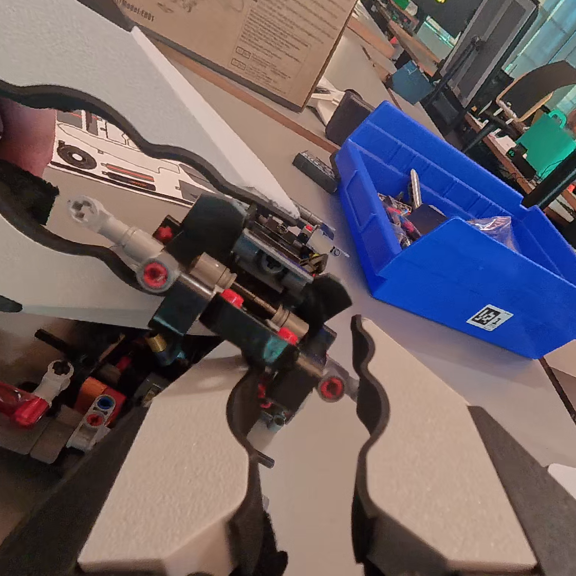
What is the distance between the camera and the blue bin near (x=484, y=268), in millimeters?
360 millimetres
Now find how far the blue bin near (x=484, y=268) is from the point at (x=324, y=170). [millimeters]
221 millimetres
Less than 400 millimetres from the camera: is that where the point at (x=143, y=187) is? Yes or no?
yes
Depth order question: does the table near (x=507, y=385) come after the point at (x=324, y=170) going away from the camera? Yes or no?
no
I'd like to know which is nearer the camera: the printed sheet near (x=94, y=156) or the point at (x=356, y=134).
the printed sheet near (x=94, y=156)
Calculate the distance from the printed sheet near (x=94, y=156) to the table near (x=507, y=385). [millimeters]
418 millimetres
